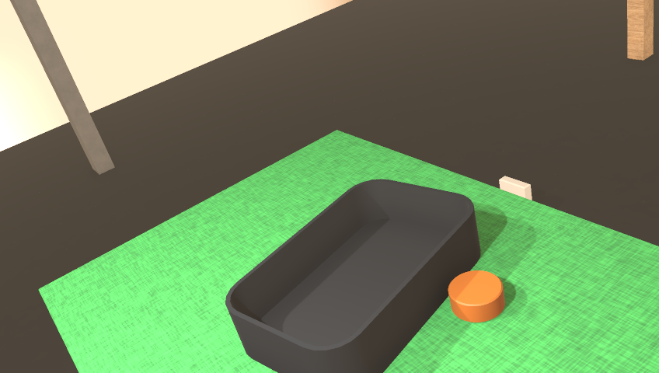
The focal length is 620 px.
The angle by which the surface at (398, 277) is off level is 0°.
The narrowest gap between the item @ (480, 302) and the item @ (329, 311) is 7 mm.
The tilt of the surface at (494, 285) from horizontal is 0°.
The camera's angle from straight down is 61°.
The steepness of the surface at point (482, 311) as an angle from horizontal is 90°.
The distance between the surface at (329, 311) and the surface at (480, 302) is 178 mm.
